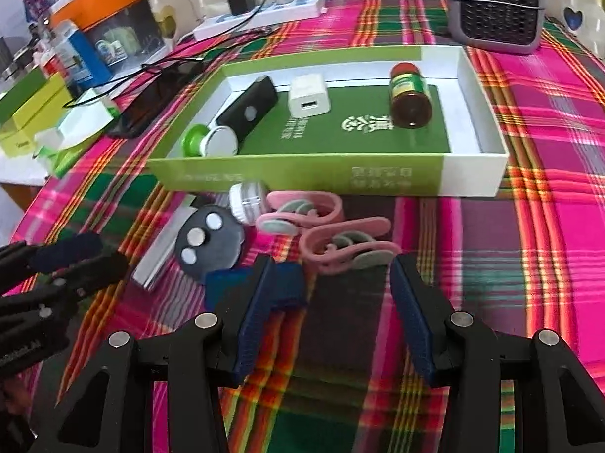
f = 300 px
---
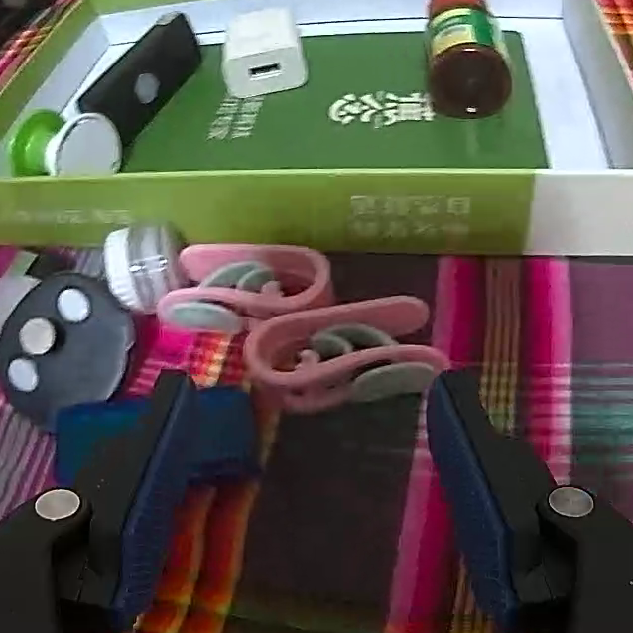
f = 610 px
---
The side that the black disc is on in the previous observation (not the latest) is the left.
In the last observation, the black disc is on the left.
